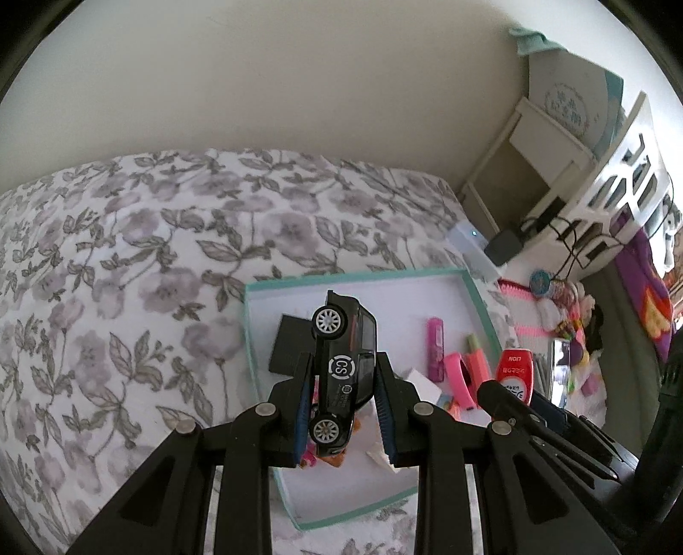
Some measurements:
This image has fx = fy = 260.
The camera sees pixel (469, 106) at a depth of three hundred ninety millimetres.
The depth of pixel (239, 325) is two hundred forty-nine millimetres.
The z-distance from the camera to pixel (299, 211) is three hundred forty-six millimetres.
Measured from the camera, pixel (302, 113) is three hundred eighty-eight millimetres away.
